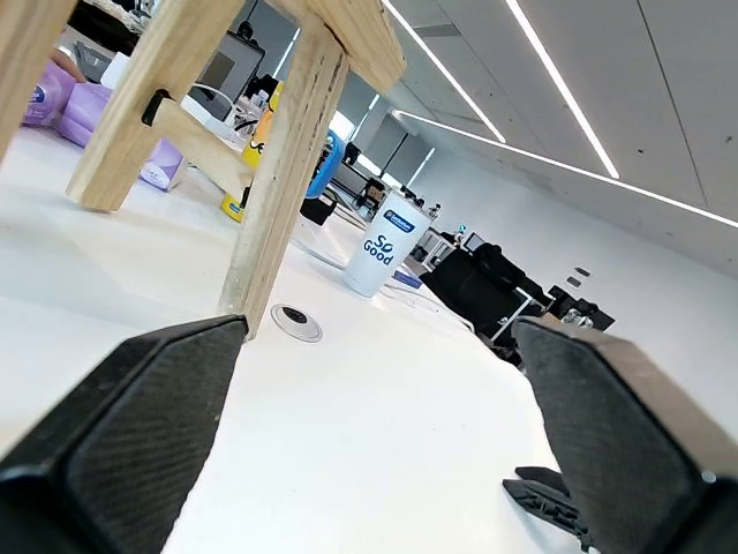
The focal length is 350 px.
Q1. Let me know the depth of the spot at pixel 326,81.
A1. 20.5 centimeters

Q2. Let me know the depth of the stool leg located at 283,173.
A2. 20.9 centimeters

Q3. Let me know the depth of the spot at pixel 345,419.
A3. 26.6 centimeters

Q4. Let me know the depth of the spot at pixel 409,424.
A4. 32.2 centimeters

